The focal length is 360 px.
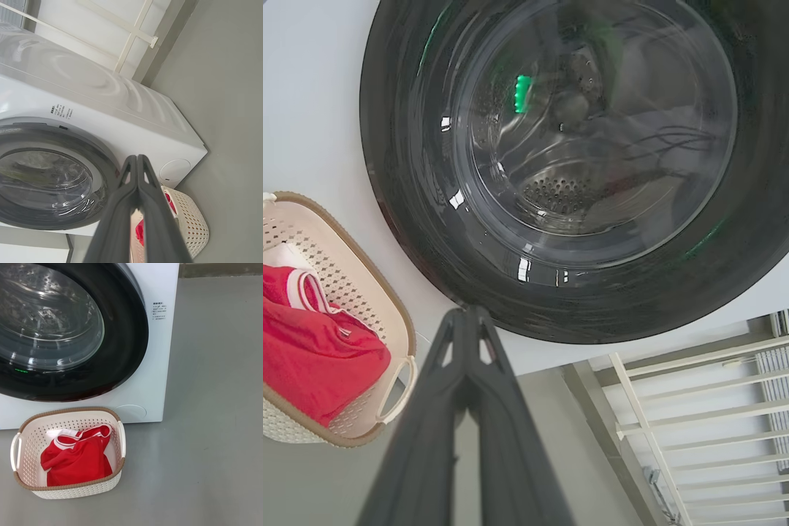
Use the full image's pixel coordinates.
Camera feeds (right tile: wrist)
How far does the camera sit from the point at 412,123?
35.5 cm

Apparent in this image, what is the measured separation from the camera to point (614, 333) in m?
0.45

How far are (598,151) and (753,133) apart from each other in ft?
0.45

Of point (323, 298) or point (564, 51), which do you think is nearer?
point (564, 51)

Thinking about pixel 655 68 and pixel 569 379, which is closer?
pixel 655 68

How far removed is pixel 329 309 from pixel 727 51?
508 mm

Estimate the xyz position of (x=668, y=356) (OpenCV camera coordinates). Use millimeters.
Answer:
(587, 389, 1584)

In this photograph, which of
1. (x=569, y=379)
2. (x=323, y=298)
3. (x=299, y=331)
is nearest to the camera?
(x=299, y=331)

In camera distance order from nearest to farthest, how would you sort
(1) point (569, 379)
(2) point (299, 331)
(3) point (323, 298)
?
(2) point (299, 331) → (3) point (323, 298) → (1) point (569, 379)

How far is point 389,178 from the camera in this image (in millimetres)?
375

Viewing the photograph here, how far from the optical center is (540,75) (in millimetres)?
362

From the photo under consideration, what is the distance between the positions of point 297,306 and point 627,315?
38.8cm

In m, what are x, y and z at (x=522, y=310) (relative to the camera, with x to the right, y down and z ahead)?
(-0.006, 0.060, 0.448)

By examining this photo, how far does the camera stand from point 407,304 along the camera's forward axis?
50.4 centimetres

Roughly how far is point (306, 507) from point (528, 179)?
0.48 meters

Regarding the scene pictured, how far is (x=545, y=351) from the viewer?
52.6 cm

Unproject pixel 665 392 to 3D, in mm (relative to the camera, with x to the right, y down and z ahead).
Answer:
(610, 574, 1676)

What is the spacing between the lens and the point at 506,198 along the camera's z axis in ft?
1.40

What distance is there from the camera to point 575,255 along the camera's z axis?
1.453 feet

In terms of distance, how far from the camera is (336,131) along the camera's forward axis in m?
0.39

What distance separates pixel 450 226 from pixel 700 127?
272 millimetres

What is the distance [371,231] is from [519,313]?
0.22 m
